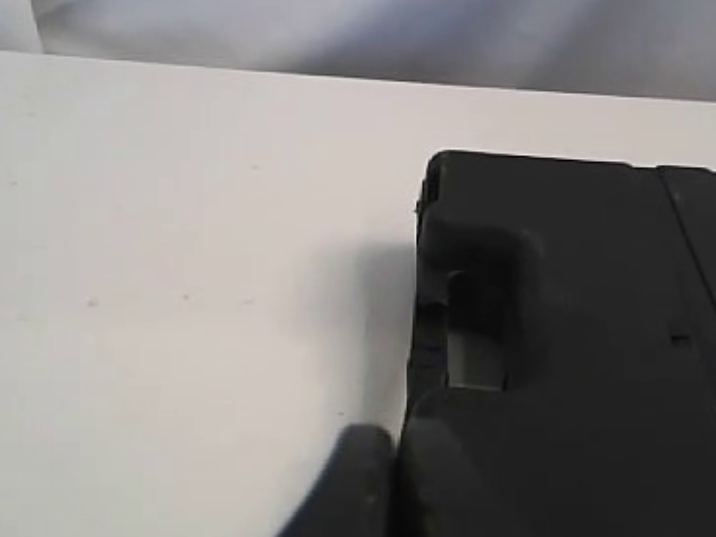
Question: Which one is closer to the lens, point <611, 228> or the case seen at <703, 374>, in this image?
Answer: The case seen at <703, 374>

